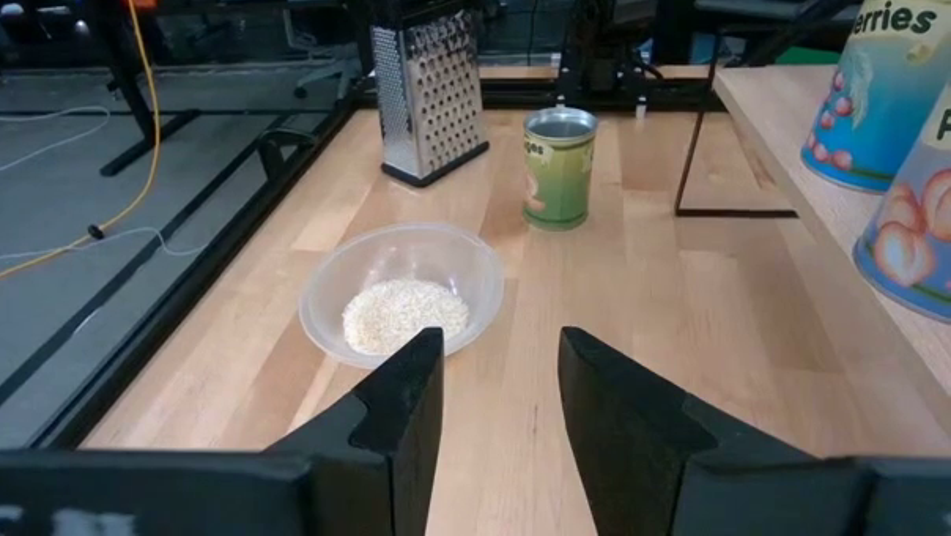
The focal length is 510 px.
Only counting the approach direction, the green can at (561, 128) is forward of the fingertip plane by 40 centimeters.
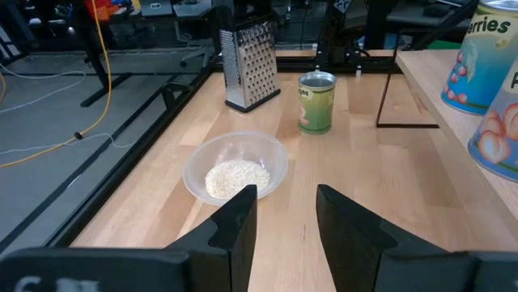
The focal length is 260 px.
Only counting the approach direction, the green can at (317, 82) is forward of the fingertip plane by 40 centimeters.
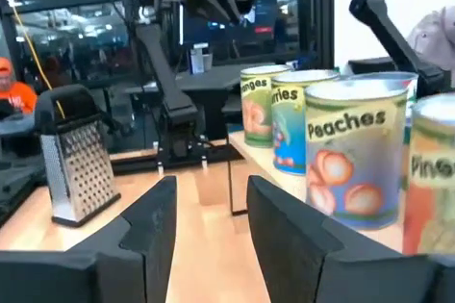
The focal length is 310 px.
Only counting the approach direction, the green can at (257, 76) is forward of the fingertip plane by 30 centimeters.
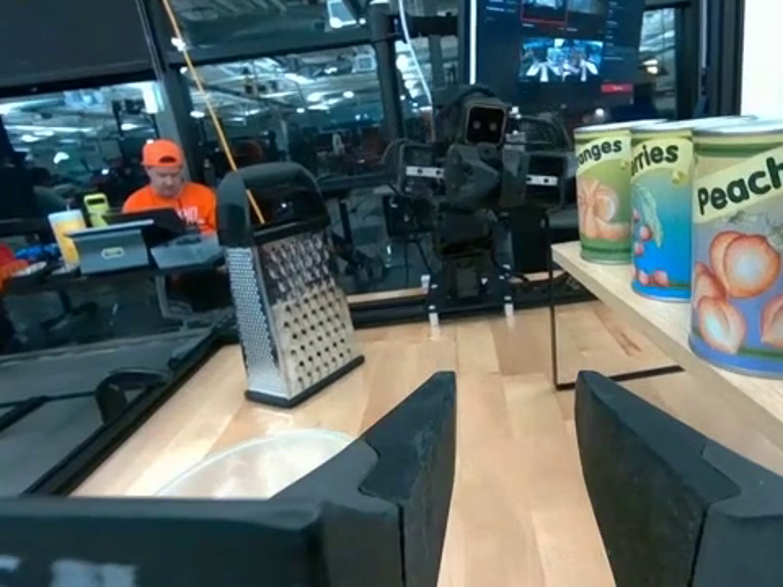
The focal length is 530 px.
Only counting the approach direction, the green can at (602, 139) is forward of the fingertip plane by 29 centimeters.
